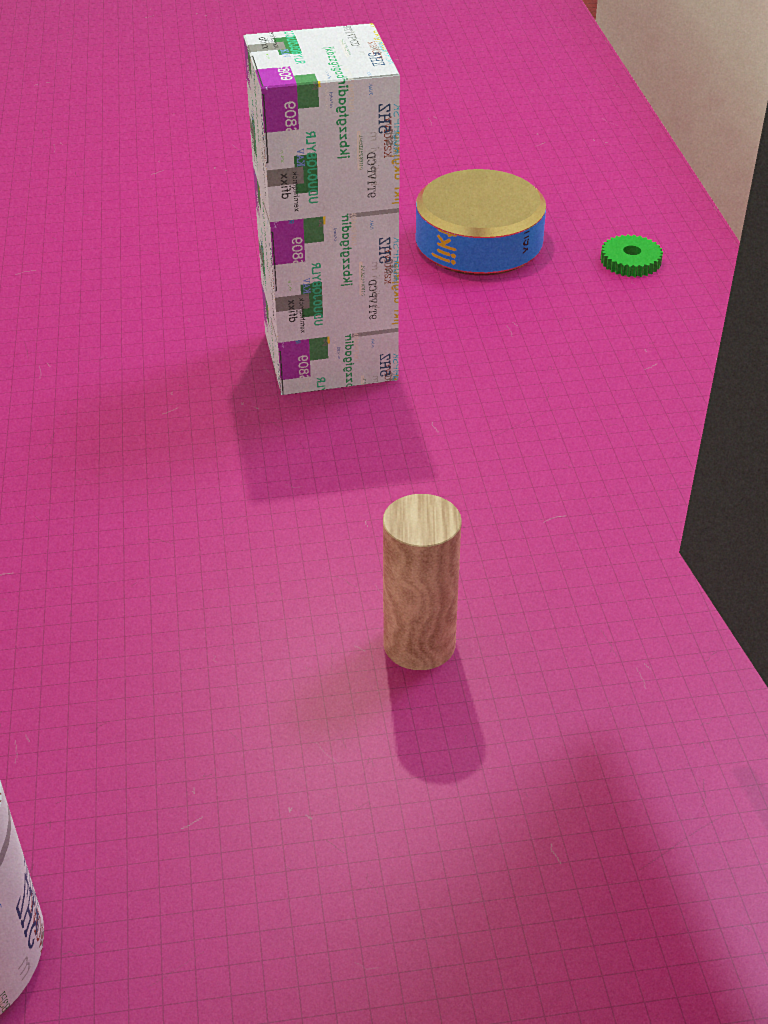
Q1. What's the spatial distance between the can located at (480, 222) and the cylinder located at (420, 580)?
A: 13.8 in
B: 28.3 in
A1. A

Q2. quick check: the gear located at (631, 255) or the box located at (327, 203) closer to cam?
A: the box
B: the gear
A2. A

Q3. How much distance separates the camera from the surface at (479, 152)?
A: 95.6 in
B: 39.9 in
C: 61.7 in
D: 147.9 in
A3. B

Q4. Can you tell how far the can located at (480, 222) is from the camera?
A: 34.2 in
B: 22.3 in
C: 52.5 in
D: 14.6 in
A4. A

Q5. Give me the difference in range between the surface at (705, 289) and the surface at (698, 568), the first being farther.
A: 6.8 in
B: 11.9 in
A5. B

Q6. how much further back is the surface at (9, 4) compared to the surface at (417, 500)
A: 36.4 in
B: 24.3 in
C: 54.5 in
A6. B

